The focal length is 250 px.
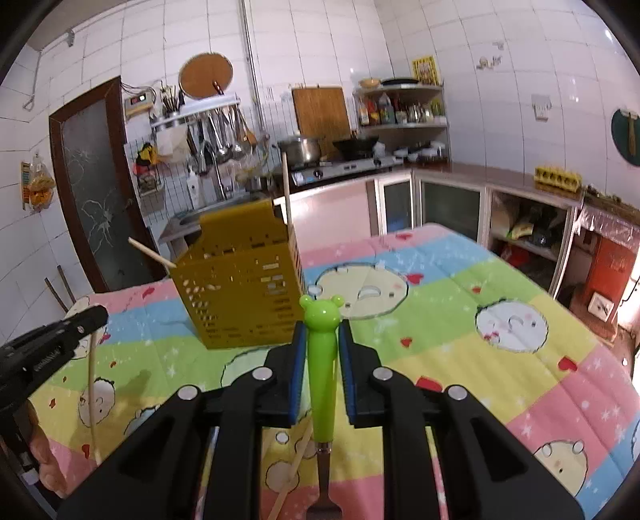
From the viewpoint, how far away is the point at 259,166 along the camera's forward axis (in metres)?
1.543

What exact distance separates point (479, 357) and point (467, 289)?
0.410 feet

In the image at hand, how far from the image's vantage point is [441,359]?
0.729 feet

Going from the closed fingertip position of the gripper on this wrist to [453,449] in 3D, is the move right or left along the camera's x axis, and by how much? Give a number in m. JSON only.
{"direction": "right", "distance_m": 0.033}

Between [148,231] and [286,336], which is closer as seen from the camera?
[286,336]

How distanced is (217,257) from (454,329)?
28.1cm

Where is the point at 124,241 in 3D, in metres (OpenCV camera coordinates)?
(-1.362, -0.144, 1.303)

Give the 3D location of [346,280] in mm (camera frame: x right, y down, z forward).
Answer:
(41, 28, 396)

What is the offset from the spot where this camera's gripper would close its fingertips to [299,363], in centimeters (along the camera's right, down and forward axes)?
(-0.9, -0.1, -4.6)

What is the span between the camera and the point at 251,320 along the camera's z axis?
11.19 inches

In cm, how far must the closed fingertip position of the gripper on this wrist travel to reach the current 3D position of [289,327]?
17.1

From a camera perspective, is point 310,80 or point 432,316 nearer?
point 432,316

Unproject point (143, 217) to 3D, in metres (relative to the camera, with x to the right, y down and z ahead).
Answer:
(-1.182, -0.304, 1.312)

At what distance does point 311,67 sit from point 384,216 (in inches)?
51.00

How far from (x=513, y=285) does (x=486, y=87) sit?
1.779 meters

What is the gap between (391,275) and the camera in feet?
1.252

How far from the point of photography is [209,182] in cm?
143.5

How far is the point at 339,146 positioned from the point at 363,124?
50.1 cm

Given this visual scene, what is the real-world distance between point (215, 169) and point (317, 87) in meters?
1.005

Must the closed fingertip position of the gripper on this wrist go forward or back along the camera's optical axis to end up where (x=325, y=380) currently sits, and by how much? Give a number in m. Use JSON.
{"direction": "back", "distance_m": 0.021}

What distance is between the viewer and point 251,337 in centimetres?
29.5

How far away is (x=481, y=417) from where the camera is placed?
0.047m

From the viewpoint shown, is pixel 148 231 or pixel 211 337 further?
pixel 148 231

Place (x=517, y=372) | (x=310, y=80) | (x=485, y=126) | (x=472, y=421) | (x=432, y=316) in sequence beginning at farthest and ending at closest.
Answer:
(x=310, y=80), (x=485, y=126), (x=432, y=316), (x=517, y=372), (x=472, y=421)

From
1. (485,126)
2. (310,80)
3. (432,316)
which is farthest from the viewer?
(310,80)

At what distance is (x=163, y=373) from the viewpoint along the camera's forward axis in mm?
262

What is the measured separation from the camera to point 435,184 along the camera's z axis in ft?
4.472
